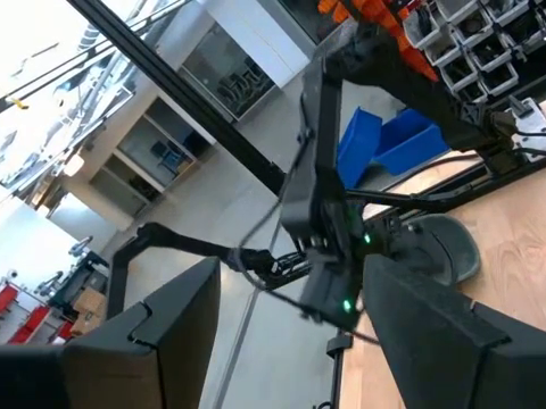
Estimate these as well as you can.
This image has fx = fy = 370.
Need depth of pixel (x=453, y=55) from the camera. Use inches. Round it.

around 81 inches

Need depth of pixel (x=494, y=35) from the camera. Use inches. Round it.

around 77 inches

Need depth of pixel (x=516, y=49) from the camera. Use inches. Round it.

around 77 inches

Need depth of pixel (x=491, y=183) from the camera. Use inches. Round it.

around 27 inches

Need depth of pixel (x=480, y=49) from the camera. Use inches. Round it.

around 80 inches

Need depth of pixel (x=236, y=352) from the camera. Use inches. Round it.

around 101 inches

